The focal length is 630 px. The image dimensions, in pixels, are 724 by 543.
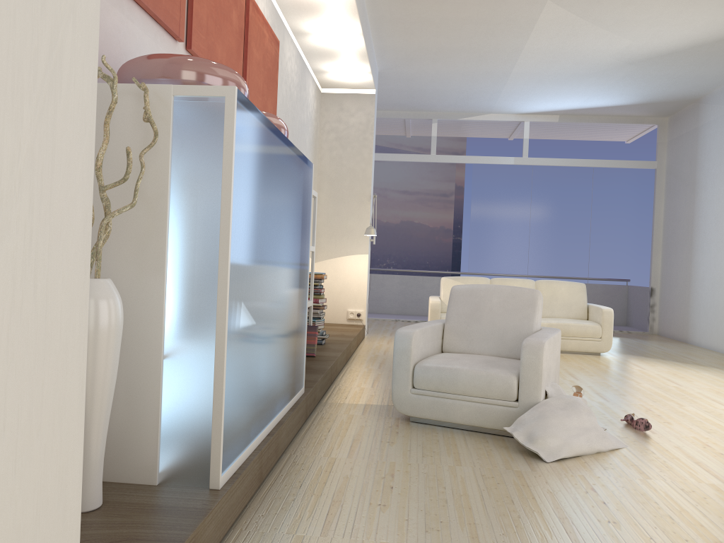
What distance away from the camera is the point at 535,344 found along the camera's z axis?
3571mm

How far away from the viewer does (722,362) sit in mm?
7295

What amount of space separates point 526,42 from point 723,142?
10.9ft

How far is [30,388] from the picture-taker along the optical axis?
101 centimetres

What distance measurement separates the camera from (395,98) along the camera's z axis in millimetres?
9876

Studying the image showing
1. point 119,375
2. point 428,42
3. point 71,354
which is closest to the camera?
point 71,354

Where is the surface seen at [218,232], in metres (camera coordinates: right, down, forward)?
(-0.49, -0.13, 2.17)

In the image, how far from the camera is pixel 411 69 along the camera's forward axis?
8.38 metres

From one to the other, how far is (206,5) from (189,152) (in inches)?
74.9

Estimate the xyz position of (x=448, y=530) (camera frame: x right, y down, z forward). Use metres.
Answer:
(0.32, 0.95, 2.31)

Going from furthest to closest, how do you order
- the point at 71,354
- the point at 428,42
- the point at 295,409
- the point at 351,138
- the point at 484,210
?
the point at 484,210
the point at 351,138
the point at 428,42
the point at 295,409
the point at 71,354

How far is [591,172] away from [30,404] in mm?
10585

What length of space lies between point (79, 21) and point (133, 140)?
3.65 ft

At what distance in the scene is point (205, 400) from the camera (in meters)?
2.18

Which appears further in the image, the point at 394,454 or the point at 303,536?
the point at 394,454

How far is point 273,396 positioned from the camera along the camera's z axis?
2.97 metres

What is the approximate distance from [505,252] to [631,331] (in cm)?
245

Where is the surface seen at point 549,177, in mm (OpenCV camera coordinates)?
(3141, -1574, 10531)

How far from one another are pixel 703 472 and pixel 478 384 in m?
1.21

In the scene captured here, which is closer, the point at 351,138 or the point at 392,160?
the point at 351,138

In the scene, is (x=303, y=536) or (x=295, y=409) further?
(x=295, y=409)

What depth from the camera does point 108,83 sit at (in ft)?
6.64

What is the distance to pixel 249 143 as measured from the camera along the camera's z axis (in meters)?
2.37
